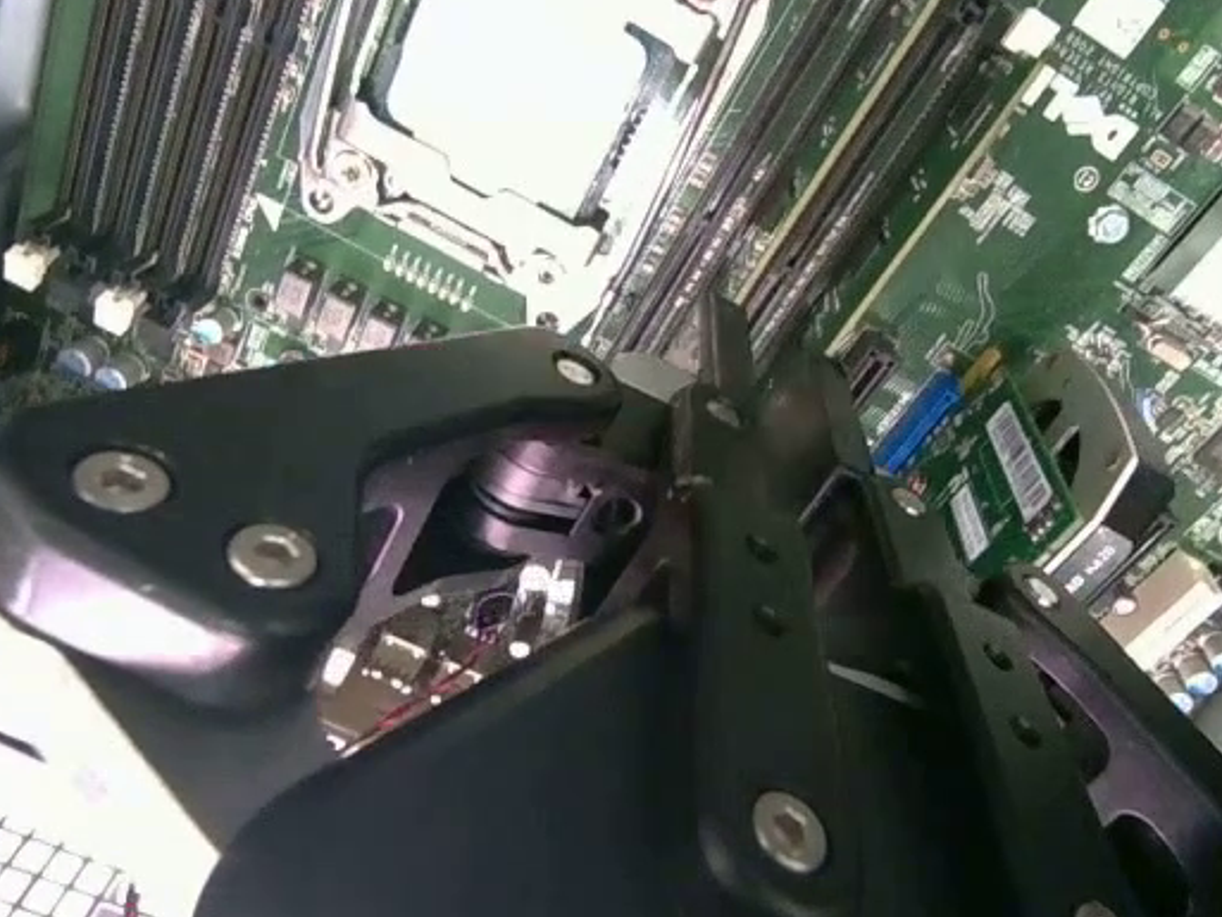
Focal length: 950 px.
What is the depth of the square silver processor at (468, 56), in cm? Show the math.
Actual span ≈ 7.8 cm
Edge pixels: (329, 17), (706, 125)
Span in the image = √((706 - 329)² + (125 - 17)²) = 392 px
Depth = focal length · actual span / span in the image = 950 · 7.8 / 392 = 18.9 cm
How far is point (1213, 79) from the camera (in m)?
0.18
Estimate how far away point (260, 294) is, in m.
0.22
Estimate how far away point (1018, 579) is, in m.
0.12
